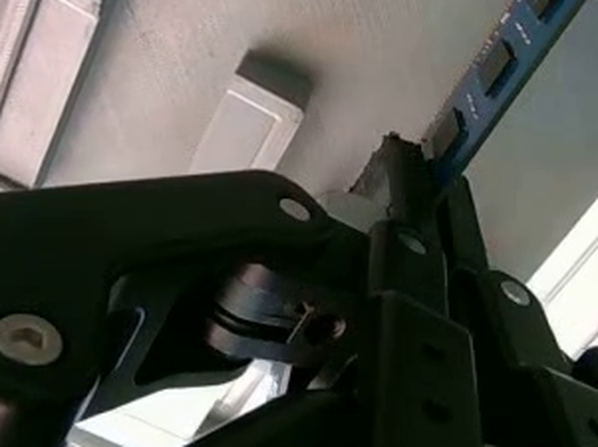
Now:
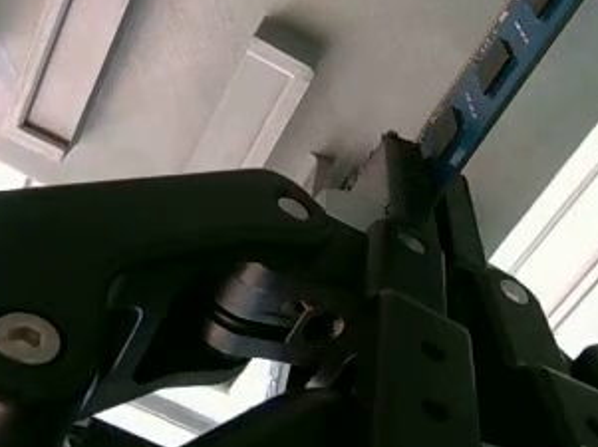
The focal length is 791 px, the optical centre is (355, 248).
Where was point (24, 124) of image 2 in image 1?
out of view
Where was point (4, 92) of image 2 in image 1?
out of view
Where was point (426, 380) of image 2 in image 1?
on the gripper
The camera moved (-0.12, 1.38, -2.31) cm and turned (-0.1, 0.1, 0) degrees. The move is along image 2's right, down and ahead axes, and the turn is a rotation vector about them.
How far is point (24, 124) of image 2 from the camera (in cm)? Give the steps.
Match in image 1: out of view, so can't triangulate
Depth ~ 20.7 cm
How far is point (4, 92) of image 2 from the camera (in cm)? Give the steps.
Match in image 1: out of view, so can't triangulate
Depth ~ 21.3 cm
